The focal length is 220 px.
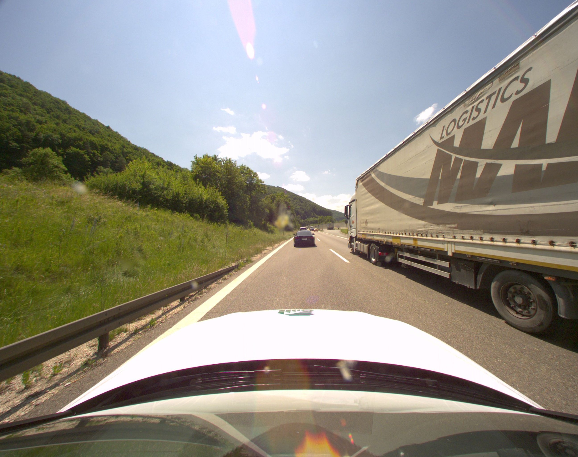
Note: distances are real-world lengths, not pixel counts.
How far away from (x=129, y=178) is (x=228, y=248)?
13546 millimetres

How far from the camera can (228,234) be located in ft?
66.3

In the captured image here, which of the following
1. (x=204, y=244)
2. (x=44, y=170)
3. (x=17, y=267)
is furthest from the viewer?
(x=44, y=170)

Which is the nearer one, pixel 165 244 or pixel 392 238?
pixel 392 238

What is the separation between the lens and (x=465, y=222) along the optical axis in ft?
13.1

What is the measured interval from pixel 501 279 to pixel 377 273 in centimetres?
391

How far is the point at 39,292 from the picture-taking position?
14.9ft

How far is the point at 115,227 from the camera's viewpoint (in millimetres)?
10413

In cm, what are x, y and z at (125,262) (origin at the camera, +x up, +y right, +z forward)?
(-115, -555, 716)

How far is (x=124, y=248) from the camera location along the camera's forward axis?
8.34 metres

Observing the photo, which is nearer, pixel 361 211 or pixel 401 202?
pixel 401 202

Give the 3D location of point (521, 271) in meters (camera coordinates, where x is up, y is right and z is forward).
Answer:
(-0.70, 3.62, 3.43)

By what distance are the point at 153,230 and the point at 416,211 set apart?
12.5 meters

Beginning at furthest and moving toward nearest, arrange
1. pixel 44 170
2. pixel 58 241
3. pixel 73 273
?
pixel 44 170 > pixel 58 241 > pixel 73 273

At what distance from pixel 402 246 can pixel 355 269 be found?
6.62 ft

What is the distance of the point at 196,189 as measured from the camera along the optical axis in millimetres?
25936

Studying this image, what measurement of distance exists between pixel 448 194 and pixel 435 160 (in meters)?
0.88

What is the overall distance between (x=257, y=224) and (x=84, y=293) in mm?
37147

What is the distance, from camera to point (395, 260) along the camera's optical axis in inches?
316

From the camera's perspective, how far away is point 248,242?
22264mm

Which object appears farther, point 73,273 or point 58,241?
point 58,241

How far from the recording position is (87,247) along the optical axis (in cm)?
714

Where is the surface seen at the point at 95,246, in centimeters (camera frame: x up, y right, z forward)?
(-65, -656, 716)
